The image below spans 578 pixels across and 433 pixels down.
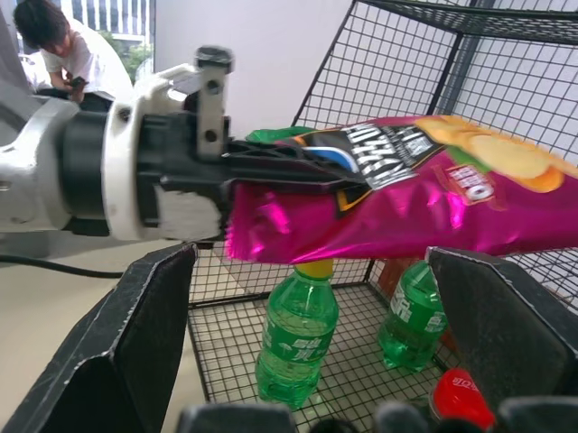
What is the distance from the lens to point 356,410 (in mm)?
339

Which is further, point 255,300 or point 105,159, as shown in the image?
point 255,300

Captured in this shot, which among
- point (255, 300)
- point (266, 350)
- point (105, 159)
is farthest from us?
point (255, 300)

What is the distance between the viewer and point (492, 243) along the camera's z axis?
159 mm

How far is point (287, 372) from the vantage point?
0.996 feet

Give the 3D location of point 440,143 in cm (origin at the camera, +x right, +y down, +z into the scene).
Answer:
(8.6, -4.1, 19.9)

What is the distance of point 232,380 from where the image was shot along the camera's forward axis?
344 millimetres

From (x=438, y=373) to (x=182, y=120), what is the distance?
387 mm

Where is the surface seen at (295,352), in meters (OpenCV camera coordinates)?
(0.008, 0.111, 0.290)

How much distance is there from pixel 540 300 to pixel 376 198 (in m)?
0.10

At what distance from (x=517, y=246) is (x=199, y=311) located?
340 millimetres

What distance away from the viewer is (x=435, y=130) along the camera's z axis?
211mm

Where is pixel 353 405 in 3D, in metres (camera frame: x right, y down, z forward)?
(0.066, 0.184, 0.344)

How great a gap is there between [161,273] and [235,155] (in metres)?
0.09

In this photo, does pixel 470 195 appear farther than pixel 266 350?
No

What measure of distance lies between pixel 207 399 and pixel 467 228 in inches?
10.77

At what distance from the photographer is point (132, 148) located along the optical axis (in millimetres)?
139

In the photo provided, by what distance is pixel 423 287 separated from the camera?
348 millimetres

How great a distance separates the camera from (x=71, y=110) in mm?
154

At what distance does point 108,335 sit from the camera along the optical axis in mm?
60

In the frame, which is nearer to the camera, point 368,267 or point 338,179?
point 338,179

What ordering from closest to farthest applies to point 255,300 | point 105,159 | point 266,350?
point 105,159, point 266,350, point 255,300

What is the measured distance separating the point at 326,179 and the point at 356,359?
0.979 ft
